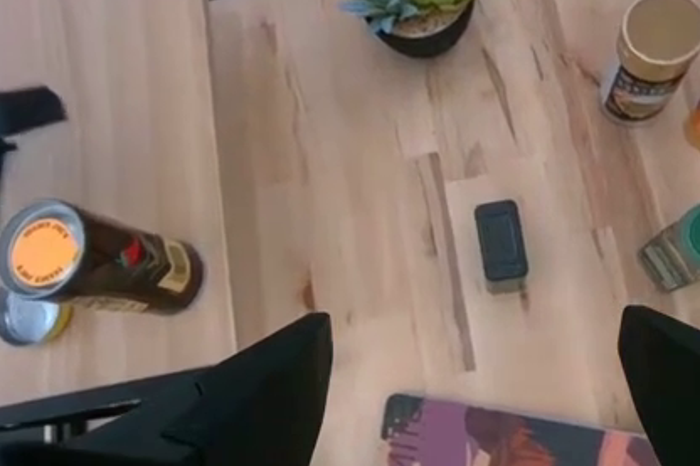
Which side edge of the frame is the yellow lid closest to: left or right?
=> left
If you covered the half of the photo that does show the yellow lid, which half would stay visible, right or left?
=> right
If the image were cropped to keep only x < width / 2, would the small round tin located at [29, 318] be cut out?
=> no
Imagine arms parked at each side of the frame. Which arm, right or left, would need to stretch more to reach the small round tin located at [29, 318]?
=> right
